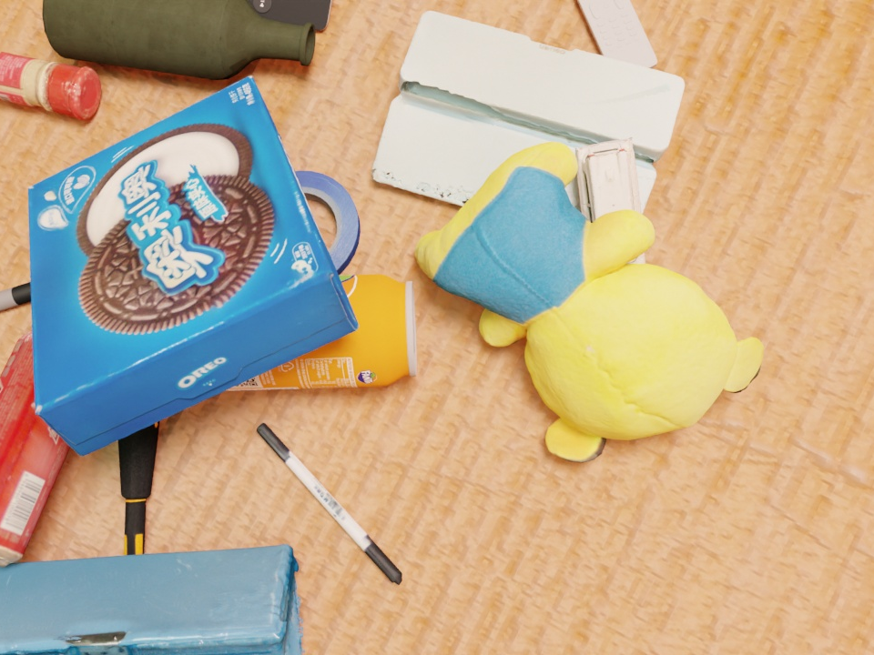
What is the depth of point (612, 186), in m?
0.554
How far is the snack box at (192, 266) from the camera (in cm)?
57.2
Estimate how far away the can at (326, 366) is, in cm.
59.1
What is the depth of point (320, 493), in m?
0.601
